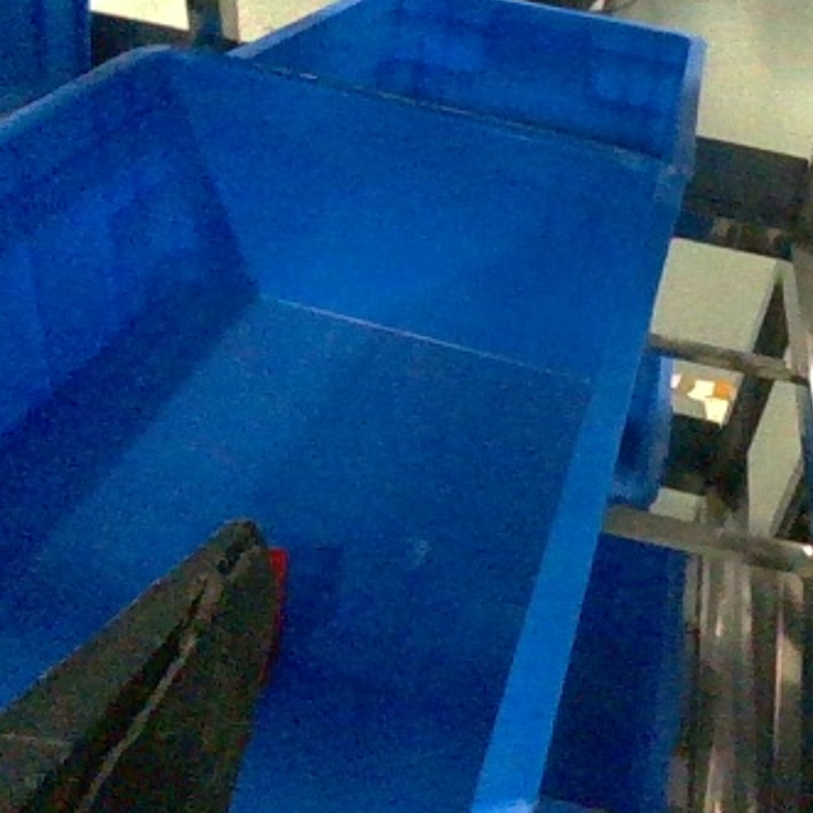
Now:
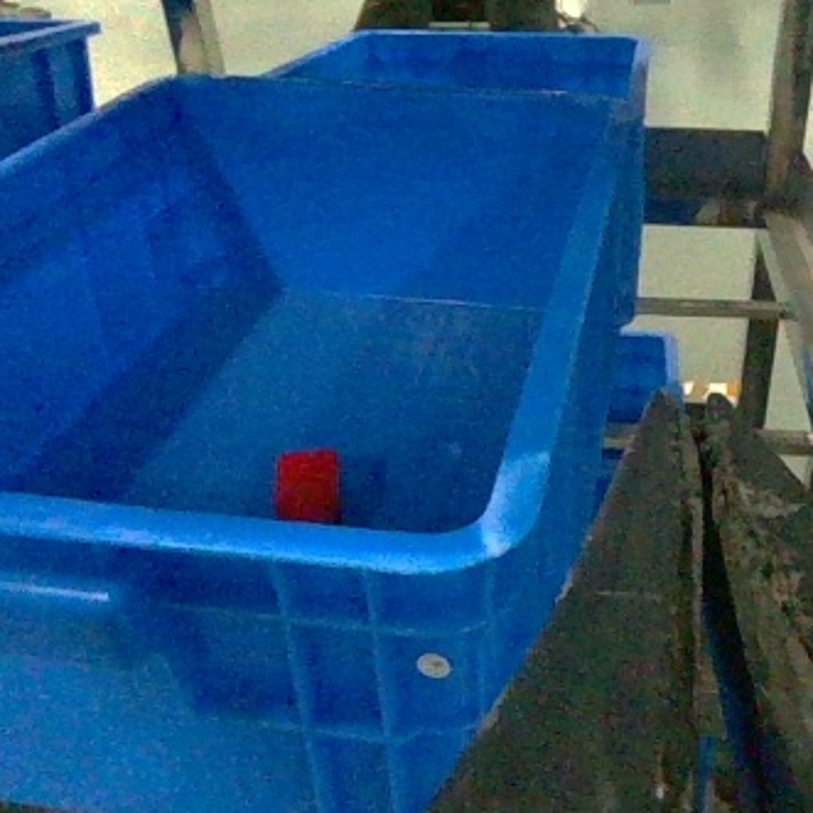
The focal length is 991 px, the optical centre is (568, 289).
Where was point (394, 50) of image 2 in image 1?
[423, 4]
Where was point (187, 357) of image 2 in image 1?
[139, 372]
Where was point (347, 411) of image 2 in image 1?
[308, 472]
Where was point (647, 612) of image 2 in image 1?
on the gripper
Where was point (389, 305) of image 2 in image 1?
[373, 333]
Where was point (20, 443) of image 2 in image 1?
out of view
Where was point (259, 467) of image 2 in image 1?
[198, 537]
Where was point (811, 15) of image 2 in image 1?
out of view
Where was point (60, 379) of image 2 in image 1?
out of view
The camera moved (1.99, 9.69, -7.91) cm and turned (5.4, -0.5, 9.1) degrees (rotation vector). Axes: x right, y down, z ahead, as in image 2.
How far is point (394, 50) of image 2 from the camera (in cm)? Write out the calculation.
In image 1: (423, 4)
Lens distortion: small
Without the rotation = (423, 4) rotated by (-5.4, 0.5, -9.1) degrees = (400, 128)
Shift in y = 128 - 50 = 78 px
Pixels from centre = 128 - 289 = -161 px
Depth = (focal length × move down - pixels from centre × move ahead) / shift = (991 × 9.69 - (-161) × (-7.91)) / 78 = (9602.79 - 1273.51) / 78 = 8329.28 / 78 = 106.8 cm
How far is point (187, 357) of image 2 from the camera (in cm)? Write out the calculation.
In image 1: (139, 372)
Lens distortion: small
Without the rotation = (139, 372) rotated by (-5.4, 0.5, -9.1) degrees = (169, 534)
Shift in y = 534 - 357 = 177 px
Pixels from centre = 534 - 289 = 245 px
Depth = (focal length × move down - pixels from centre × move ahead) / shift = (991 × 9.69 - 245 × (-7.91)) / 177 = (9602.79 - (-1937.95)) / 177 = 11540.74 / 177 = 65.2 cm
